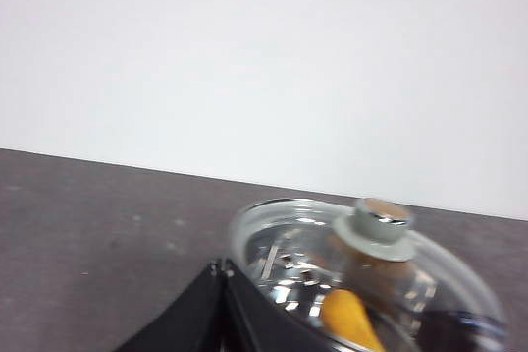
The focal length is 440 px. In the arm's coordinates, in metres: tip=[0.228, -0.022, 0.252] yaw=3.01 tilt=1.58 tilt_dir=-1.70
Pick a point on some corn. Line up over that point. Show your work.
Corn: at (349, 319)
Spot straight below the gripper: below the image
Error right in the image ≈ 0.152 m
Error up in the image ≈ 0.222 m
Image right, in the arm's axes = (cos(yaw), sin(yaw)) = (cos(3.01), sin(3.01)) = (-0.991, 0.131)
Image up, in the arm's axes = (-sin(yaw), cos(yaw)) = (-0.131, -0.991)
Move = error right × image right + error up × image up = 0.152 × (-0.991, 0.131) + 0.222 × (-0.131, -0.991) = (-0.180, -0.200) m
Goal = tip + move = (0.228, -0.022) + (-0.180, -0.200) = (0.048, -0.222) m
Length of the move = √((-0.180)² + (-0.200)²) = 0.269 m
Lined up to begin with (within 0.02 m)? 0.269 ≥ 0.02, so no
